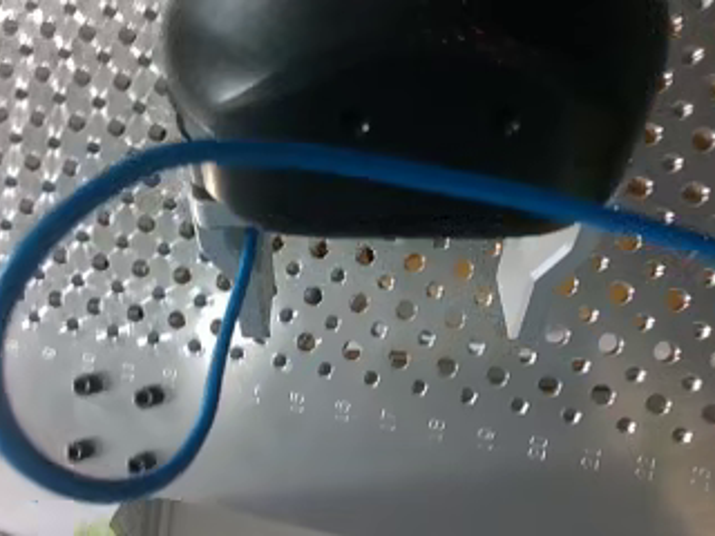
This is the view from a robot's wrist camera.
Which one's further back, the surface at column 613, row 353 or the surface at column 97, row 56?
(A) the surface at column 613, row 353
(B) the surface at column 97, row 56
B
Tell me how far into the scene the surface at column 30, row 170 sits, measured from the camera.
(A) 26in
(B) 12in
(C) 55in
B
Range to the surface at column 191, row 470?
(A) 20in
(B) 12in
B
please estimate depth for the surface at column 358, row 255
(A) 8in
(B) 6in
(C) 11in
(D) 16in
C
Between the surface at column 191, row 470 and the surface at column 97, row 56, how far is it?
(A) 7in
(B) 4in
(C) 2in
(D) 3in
A
